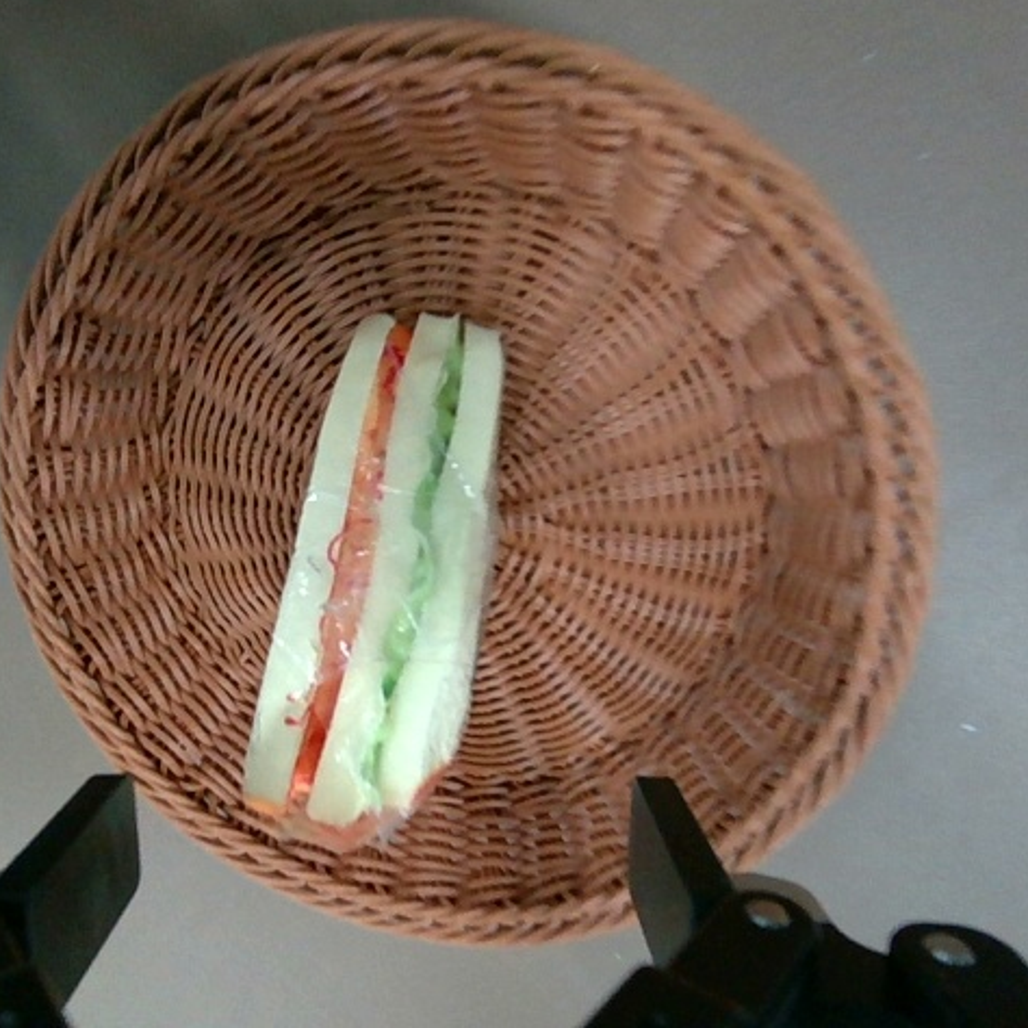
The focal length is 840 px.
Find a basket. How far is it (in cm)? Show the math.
Pixel: (740, 335)
Edge pixels: (51, 667), (875, 288)
Size in the image = √((875 - 51)² + (667 - 288)²) = 907 px
Actual size ≈ 29.1 cm
Distance from the camera = focal length · actual size / size in the image = 840 · 29.1 / 907 = 27.0 cm
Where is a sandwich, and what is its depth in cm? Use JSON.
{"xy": [384, 573], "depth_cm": 23.0}
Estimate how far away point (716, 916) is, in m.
0.104
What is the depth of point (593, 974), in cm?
35.7
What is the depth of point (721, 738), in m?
0.282
